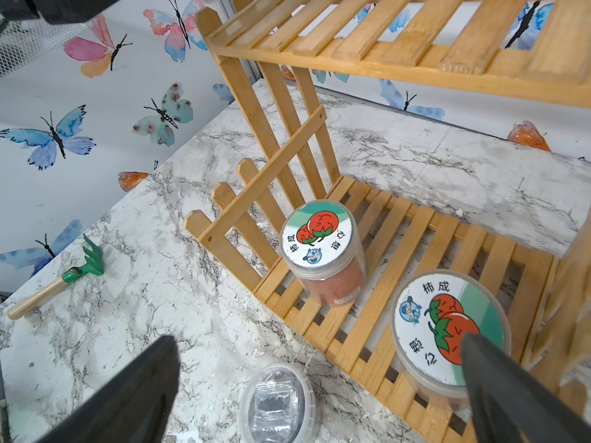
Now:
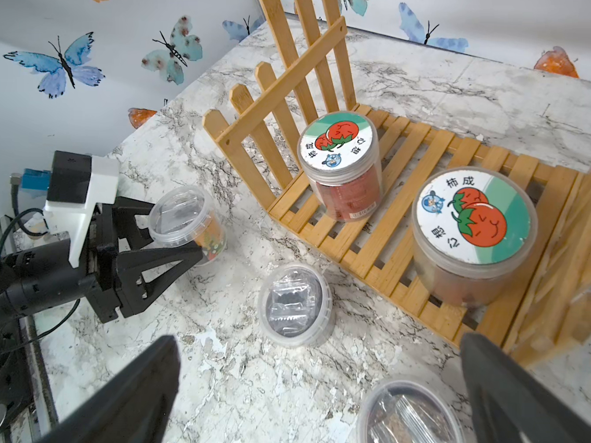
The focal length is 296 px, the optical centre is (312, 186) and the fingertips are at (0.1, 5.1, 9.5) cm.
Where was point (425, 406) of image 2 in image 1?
out of view
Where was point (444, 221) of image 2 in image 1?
[421, 332]
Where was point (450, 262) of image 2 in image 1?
[428, 381]
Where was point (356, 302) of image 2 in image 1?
[343, 397]
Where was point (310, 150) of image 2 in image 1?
[292, 243]
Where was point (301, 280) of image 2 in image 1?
[284, 383]
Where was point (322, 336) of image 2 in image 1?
[308, 442]
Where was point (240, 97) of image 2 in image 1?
[222, 195]
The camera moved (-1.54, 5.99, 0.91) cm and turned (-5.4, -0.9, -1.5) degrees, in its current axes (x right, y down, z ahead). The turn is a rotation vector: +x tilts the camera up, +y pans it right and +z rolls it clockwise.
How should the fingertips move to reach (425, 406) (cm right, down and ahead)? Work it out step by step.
In image 1: out of view, so can't triangulate
Depth by eye ≈ 20.7 cm
Right of the camera ≈ 7.9 cm
Down from the camera ≈ 14.4 cm
Offset = (right, down, depth) − fingertips = (7.9, 14.4, 20.7) − (0.1, 5.1, 9.5) = (7.8, 9.3, 11.2) cm
Would closing now pinch that exact spot? no
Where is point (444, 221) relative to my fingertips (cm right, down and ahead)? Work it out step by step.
In image 1: (421, 332)
Lens distortion: small, but non-square pixels can throw off triangulation
Depth by eye ≈ 22.3 cm
Right of the camera = (x − centre x) × depth / focal length = (444 − 312) × 22.3 / 296 = 9.9 cm
Down from the camera = (y − centre y) × depth / focal length = (221 − 186) × 22.3 / 296 = 2.6 cm
Offset = (right, down, depth) − fingertips = (9.9, 2.6, 22.3) − (0.1, 5.1, 9.5) = (9.8, -2.5, 12.8) cm
Would closing now pinch that exact spot? no
